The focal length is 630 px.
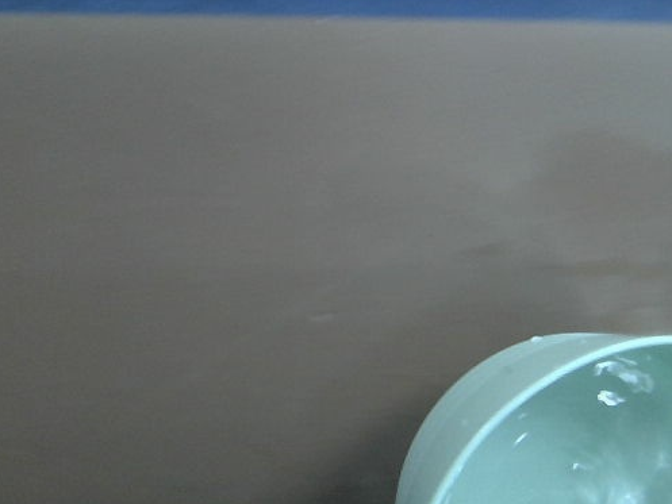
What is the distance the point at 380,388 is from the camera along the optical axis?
0.654 ft

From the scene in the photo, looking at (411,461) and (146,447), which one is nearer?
(411,461)

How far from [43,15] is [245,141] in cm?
6.7

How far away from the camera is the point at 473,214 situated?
193 mm

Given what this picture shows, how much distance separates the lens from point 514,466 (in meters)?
0.191

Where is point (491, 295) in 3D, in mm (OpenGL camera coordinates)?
(49, -14, -197)

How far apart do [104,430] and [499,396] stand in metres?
0.121

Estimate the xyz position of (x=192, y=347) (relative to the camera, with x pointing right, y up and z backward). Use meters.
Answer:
(-0.044, -0.029, -0.195)

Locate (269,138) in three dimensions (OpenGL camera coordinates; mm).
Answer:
(-20, 34, -188)

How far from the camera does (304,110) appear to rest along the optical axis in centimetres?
18.8

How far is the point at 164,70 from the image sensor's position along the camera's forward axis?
18.5cm

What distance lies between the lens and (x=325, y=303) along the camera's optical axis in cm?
19.5

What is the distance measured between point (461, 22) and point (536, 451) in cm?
13.3

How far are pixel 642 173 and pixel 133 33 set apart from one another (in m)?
0.160

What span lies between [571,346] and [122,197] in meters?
0.135

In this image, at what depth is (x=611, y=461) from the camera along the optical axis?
0.193m

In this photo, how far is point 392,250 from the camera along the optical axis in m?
0.194

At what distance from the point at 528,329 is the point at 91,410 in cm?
13.8

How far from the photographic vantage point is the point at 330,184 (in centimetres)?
19.1

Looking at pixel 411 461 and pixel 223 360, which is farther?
pixel 223 360
